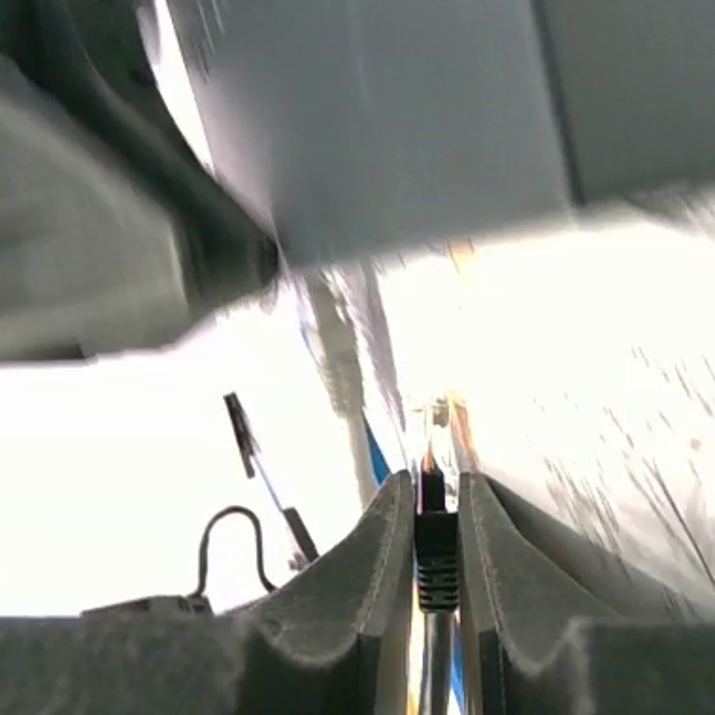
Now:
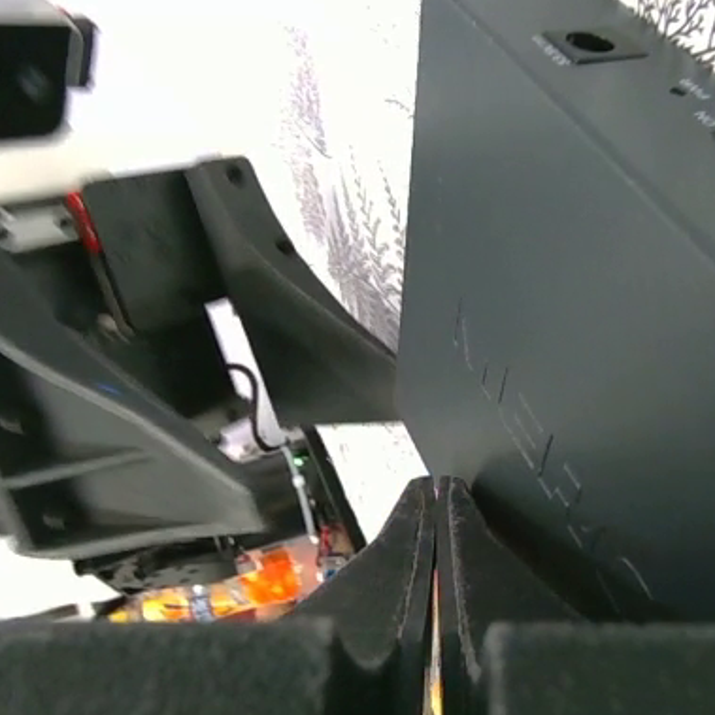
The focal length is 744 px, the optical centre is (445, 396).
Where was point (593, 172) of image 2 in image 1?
out of view
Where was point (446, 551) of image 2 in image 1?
on the gripper
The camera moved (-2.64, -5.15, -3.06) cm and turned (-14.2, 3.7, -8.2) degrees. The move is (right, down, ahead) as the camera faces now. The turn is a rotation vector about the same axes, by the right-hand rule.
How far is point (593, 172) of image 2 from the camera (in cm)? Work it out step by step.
Match in image 1: out of view, so can't triangulate
Depth ~ 8.3 cm
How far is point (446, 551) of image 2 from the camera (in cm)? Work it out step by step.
Match in image 1: it moves with the camera, so can't triangulate
Depth ~ 10.2 cm
